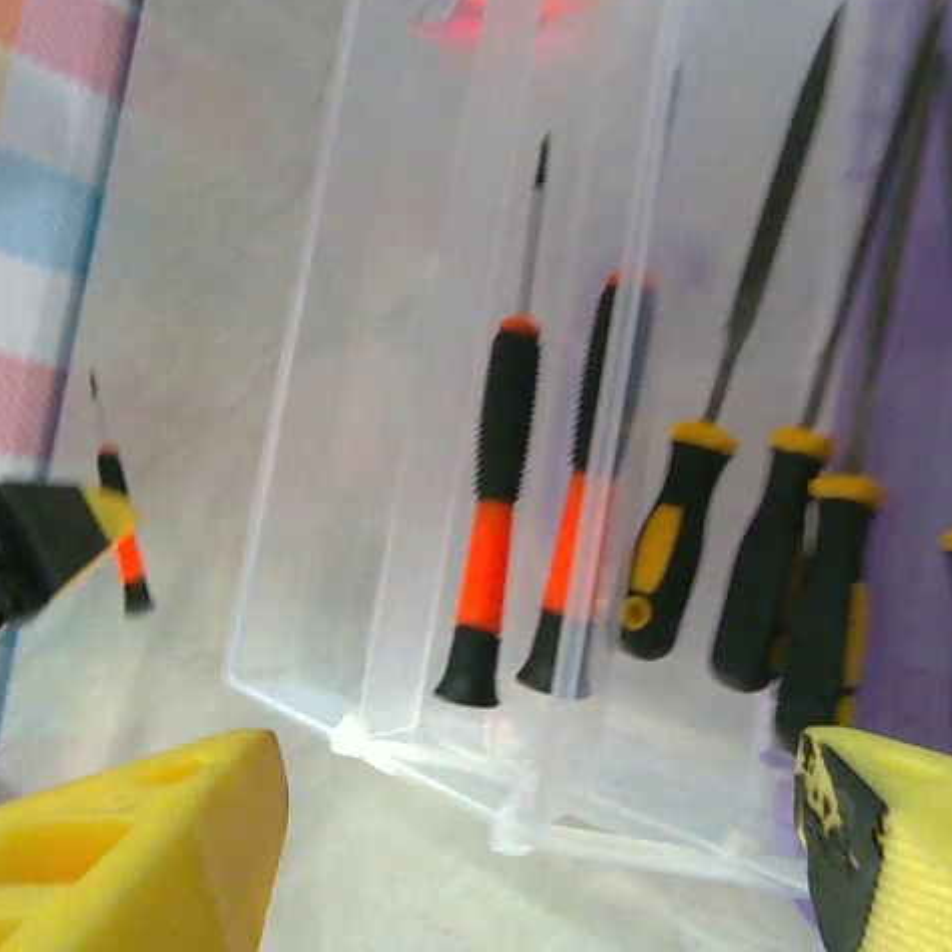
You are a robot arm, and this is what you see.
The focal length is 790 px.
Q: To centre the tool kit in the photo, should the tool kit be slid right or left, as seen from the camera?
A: left
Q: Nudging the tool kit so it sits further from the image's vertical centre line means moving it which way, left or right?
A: right
